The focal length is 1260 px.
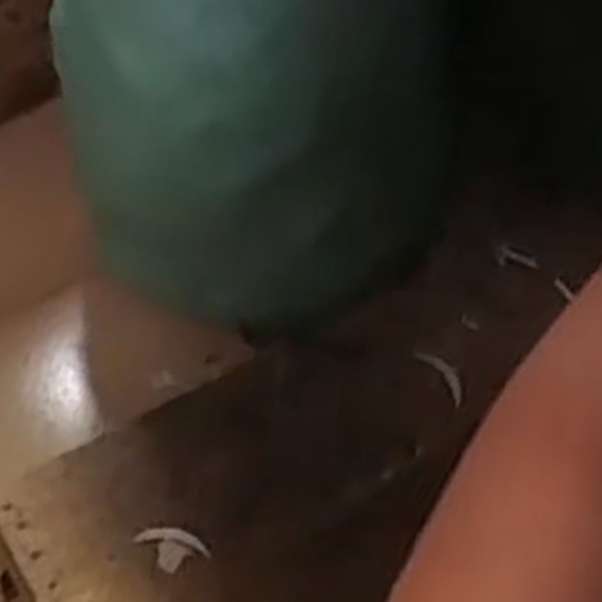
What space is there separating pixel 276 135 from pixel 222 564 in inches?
19.60

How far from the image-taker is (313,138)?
1.44m

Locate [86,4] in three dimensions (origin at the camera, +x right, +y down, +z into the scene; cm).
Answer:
(-23.6, -32.7, 137.1)

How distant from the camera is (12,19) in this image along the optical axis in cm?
181.3

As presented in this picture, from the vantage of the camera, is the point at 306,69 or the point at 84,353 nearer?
the point at 306,69

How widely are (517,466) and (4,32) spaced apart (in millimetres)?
1569

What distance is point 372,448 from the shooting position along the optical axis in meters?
1.62

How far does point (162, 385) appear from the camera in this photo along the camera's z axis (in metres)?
1.79

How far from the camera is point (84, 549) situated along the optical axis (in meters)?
1.44

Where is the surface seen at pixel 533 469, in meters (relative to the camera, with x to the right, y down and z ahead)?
(0.074, 0.053, 0.406)

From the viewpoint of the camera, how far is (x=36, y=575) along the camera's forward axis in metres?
1.44

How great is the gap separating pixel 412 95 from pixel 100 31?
35.7cm

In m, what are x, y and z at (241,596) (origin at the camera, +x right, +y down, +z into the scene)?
(-0.068, 0.333, 1.456)

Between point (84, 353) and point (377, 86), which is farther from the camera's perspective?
point (84, 353)

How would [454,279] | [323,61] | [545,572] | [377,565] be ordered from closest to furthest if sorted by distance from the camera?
[545,572]
[323,61]
[377,565]
[454,279]

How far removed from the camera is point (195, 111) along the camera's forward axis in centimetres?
141.3

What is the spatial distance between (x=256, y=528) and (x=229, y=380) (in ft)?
0.61

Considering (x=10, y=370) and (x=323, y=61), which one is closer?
(x=323, y=61)

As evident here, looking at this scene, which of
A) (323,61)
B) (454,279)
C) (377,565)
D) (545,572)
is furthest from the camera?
(454,279)

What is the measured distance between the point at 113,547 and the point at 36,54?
2.612ft

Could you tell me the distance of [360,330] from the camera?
1.78 m

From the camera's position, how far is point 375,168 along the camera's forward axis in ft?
4.94

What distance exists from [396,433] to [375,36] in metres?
0.54
